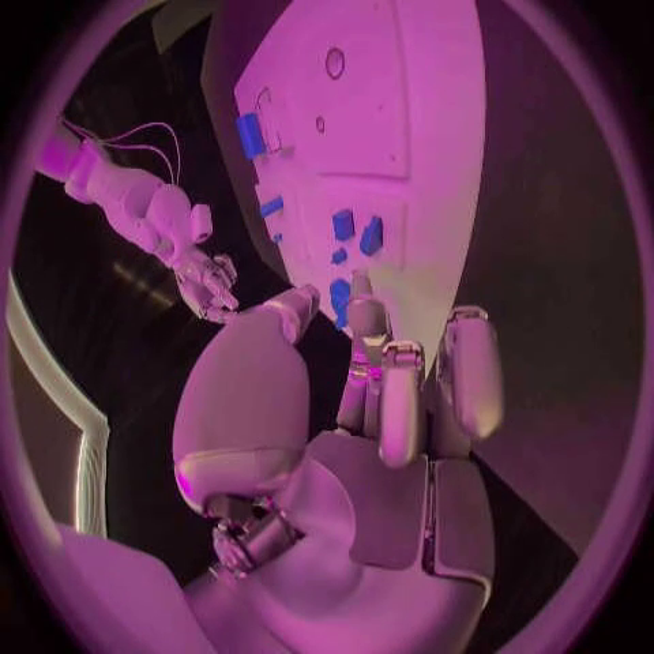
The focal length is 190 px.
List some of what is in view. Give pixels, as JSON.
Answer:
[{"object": "board", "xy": [409, 96]}]

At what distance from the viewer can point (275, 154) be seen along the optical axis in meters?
0.230

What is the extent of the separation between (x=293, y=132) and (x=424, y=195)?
17.0 cm

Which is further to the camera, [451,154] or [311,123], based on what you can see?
[311,123]

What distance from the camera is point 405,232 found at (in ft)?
0.479

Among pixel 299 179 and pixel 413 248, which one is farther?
pixel 299 179

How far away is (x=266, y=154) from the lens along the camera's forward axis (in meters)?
0.251

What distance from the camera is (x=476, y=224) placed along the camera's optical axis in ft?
0.321

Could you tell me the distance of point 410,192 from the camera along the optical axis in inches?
4.87

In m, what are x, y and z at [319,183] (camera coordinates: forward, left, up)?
(0.193, 0.012, 0.134)

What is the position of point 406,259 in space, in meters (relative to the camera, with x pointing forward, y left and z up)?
(0.161, -0.072, 0.050)

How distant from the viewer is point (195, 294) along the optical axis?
0.282 m

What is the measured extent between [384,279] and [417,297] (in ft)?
0.134

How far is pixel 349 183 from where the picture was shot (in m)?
0.161

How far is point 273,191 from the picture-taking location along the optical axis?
0.285 metres

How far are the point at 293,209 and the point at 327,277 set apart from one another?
10.4 cm

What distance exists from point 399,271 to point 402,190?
0.218 ft

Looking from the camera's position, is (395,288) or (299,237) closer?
(395,288)
